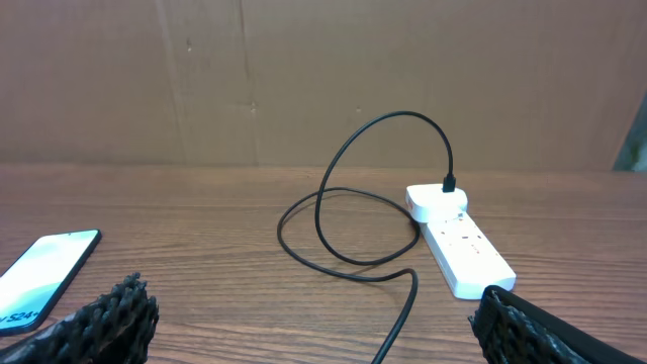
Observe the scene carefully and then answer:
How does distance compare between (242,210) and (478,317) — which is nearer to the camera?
(478,317)

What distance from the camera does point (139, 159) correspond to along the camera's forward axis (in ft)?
2.181

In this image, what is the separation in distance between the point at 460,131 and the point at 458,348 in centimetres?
39.9

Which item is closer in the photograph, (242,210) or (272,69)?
(242,210)

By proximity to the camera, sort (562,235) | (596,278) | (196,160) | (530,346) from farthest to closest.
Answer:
(196,160) → (562,235) → (596,278) → (530,346)

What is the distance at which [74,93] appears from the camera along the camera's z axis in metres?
0.619

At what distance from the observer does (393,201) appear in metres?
0.493

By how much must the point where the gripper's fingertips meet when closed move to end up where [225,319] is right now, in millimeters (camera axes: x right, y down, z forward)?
(-90, 97, 217)

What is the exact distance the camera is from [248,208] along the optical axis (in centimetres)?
49.3

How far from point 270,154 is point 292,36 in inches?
8.41

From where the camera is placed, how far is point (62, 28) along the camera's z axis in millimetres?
569

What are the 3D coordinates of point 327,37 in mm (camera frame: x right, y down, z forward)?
(11, -232, 533)

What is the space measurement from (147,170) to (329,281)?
46.6cm

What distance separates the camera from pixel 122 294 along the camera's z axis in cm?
8.1

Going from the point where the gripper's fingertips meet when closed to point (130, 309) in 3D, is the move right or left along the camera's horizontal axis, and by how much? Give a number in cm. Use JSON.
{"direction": "left", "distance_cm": 4.7}

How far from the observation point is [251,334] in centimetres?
29.6

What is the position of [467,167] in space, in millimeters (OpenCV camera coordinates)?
(271, -24, 605)

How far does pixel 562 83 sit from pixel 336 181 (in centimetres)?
40.1

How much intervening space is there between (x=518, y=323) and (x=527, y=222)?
1.417 feet

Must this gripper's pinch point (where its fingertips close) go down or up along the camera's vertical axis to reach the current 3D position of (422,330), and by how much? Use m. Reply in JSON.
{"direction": "down", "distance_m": 0.100}

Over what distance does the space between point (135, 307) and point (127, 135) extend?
0.664 metres

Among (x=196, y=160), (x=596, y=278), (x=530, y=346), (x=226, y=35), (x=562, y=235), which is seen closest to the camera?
(x=530, y=346)

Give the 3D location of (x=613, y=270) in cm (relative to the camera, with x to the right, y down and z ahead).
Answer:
(31.9, 9.8, 35.5)

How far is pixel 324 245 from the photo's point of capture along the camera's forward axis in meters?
0.409

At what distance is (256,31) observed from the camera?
1.770 feet

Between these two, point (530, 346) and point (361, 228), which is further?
point (361, 228)

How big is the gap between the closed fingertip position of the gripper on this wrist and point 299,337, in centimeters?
22.4
